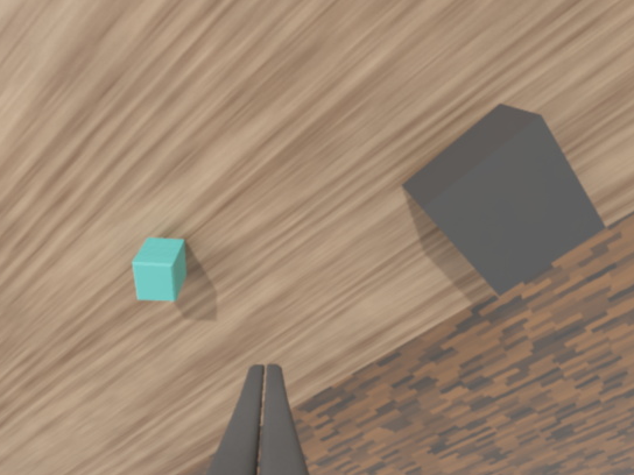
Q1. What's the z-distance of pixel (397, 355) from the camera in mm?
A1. The image puts pixel (397, 355) at a depth of 1283 millimeters.

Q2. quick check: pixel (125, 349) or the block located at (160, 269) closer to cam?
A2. Out of pixel (125, 349) and the block located at (160, 269), closest to the camera is the block located at (160, 269).

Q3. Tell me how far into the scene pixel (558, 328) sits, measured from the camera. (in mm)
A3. Pixel (558, 328) lies at roughly 1296 millimeters from the camera.

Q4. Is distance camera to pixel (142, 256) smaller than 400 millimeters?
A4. Yes

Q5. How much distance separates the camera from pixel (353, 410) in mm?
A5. The distance between the lens and pixel (353, 410) is 1421 millimeters.

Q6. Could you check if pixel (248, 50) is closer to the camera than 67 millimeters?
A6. No

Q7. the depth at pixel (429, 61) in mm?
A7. The image puts pixel (429, 61) at a depth of 170 millimeters.

